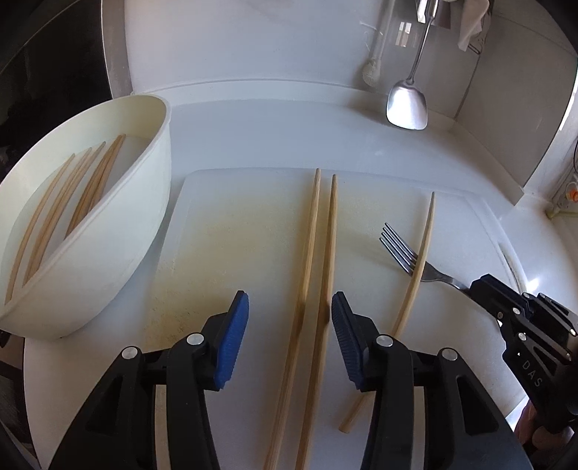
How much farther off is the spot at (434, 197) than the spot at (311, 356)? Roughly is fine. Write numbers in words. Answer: Ten centimetres.
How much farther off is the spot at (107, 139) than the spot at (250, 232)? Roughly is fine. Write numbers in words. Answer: Five centimetres.
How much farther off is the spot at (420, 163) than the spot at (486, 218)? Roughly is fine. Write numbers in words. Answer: Seven centimetres.
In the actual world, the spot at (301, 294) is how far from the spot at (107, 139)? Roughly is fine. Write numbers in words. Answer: Thirty-one centimetres.
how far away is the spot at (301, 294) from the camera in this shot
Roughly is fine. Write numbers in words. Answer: Fourteen centimetres.
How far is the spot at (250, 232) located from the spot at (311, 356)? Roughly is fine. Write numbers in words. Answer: Ten centimetres.
